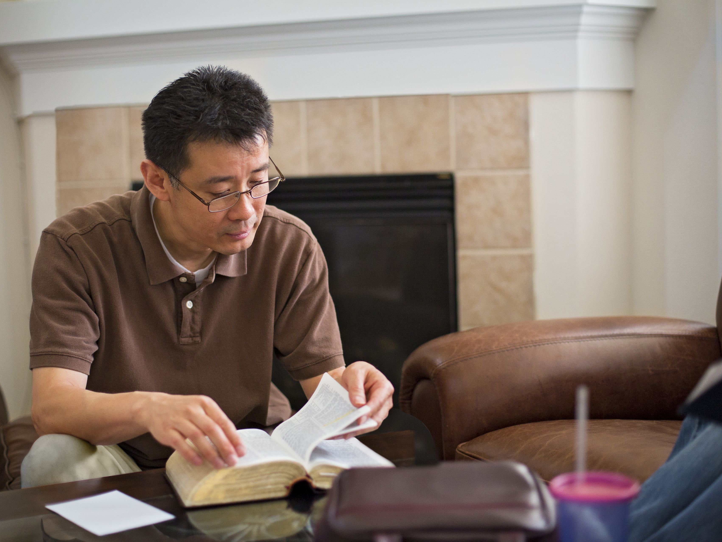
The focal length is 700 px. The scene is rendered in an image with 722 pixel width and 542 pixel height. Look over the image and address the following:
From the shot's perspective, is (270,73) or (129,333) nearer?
(129,333)

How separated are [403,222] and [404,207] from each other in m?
0.05

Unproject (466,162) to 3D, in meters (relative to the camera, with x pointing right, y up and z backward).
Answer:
(0.33, 0.34, -2.20)

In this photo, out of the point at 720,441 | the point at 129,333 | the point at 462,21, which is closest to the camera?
the point at 720,441

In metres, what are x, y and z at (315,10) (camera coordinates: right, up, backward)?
(-0.14, 0.79, -2.12)

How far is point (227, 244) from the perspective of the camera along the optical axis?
126cm

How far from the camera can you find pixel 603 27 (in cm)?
213

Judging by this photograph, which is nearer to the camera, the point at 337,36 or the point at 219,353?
the point at 219,353

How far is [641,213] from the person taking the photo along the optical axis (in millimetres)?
2187

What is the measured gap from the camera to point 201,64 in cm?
226

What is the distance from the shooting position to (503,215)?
7.23ft

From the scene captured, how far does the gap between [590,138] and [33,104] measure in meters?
1.80

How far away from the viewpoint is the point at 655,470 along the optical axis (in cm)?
93

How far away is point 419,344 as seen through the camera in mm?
2281

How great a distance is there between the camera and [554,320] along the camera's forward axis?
148 cm

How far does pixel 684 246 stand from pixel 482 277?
582 millimetres

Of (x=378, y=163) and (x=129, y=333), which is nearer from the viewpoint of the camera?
(x=129, y=333)

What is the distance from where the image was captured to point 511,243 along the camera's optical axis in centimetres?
221

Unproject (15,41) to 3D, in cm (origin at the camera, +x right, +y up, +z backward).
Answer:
(-109, 73, -220)

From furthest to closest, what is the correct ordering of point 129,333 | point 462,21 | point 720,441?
point 462,21, point 129,333, point 720,441

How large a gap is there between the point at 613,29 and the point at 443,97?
545 mm

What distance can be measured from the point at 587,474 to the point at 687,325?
3.30ft

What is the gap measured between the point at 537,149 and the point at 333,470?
1.55 metres
